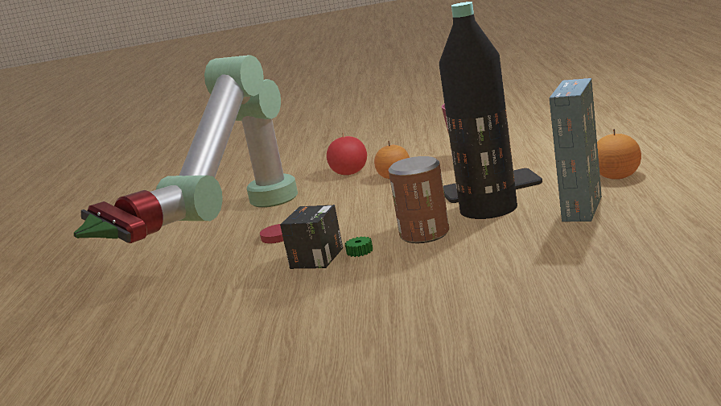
Of point (659, 123) and the gear located at (359, 246), which is a longer way from the camera? Format: JSON

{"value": "point (659, 123)"}

The box located at (311, 237) is how far from the camera, in feet? Format: JSON

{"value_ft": 3.9}

what is distance of point (272, 381) to the camera
[feet] Format: JSON

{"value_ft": 3.0}

Are the camera and the cap located at (271, 234) separated by more than 3 feet? Format: JSON

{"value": true}

I'm trying to figure out if point (127, 191) or point (250, 61) is closer to the camera. Which? Format: JSON

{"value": "point (250, 61)"}

What depth would a depth sensor at the camera report for point (107, 229), in feet? Format: JSON

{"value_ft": 3.7}

